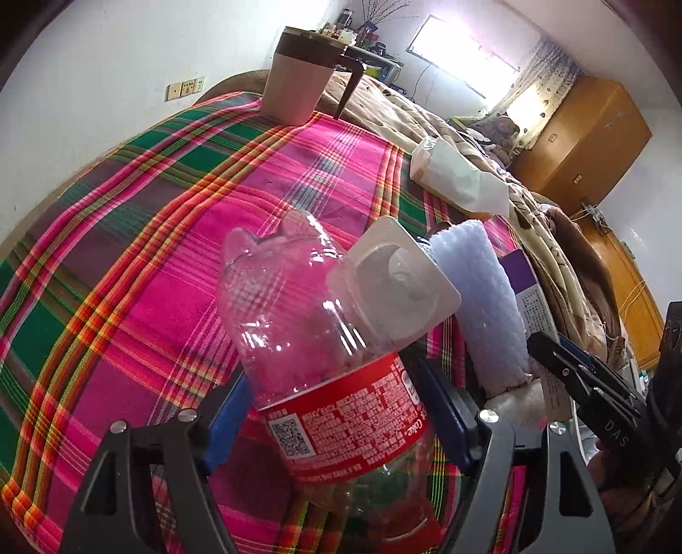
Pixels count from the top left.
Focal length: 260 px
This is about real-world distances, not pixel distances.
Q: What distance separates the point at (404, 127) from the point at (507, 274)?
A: 72.1 cm.
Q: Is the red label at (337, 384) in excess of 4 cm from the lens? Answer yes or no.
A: Yes.
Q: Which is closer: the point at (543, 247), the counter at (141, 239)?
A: The counter at (141, 239).
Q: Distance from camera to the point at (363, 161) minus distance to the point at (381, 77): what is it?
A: -130.1 cm.
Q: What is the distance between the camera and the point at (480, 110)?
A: 178.2 cm.
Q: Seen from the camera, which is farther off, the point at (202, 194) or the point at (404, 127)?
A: The point at (404, 127).
